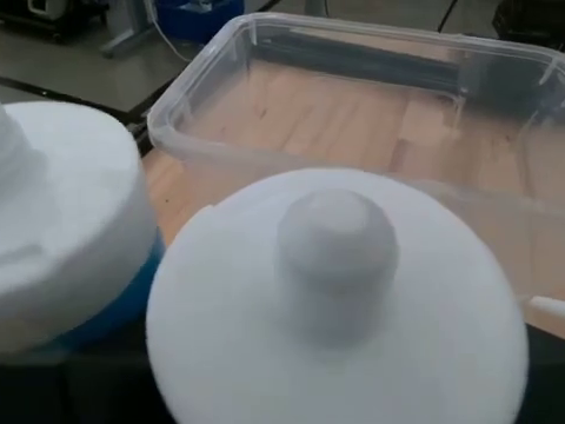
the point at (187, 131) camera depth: 231 mm
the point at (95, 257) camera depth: 54 mm
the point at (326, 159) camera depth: 414 mm
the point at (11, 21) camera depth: 2444 mm
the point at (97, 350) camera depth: 59 mm
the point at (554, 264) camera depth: 204 mm
